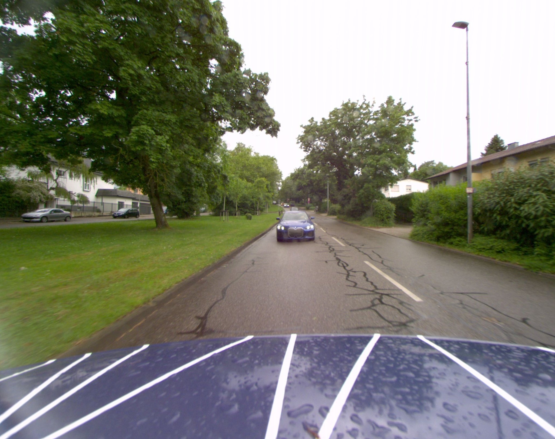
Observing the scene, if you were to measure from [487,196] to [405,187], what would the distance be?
1764 inches

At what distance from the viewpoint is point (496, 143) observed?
43985mm

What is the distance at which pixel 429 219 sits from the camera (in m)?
10.6

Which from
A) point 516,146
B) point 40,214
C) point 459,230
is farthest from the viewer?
point 516,146

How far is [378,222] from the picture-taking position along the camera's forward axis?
20.7 metres

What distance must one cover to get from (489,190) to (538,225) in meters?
2.70

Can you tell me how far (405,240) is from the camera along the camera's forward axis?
12.9 m

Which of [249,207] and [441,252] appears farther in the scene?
[249,207]

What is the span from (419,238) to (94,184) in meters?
52.1

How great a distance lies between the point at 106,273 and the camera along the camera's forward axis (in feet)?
20.4

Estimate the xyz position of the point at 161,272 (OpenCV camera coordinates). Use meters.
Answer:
(-2.76, 1.25, 6.21)

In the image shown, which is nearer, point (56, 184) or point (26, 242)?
point (26, 242)

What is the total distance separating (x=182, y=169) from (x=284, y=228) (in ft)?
25.2

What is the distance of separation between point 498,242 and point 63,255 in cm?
1389

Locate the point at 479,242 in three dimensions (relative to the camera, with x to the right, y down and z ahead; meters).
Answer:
(7.38, 0.83, 8.50)

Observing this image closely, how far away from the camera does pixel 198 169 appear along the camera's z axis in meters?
18.3

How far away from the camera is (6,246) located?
30.6 feet

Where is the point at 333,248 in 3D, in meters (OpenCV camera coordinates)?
(2.35, 1.18, 9.97)

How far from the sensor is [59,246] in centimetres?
964

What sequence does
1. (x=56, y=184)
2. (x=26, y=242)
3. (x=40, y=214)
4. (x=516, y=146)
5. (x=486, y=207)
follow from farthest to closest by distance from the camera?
1. (x=56, y=184)
2. (x=516, y=146)
3. (x=40, y=214)
4. (x=26, y=242)
5. (x=486, y=207)

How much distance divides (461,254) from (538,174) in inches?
135

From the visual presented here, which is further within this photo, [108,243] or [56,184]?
[56,184]

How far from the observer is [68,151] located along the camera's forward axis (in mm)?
13062
